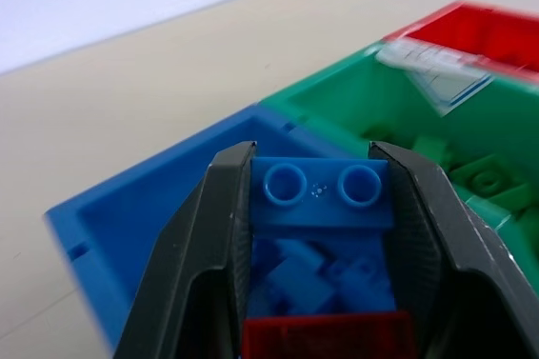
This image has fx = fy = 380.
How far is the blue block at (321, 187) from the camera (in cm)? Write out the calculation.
Physical span ≈ 1.8 cm
Opposite edges: (320, 237), (322, 159)
Apparent span = √((322 − 320)² + (237 − 159)²) = 78 px
Depth = focal length × physical span / apparent span = 380 × 1.8 / 78 = 8.8 cm
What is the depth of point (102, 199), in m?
0.163
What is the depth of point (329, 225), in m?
0.081
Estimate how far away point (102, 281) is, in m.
0.130
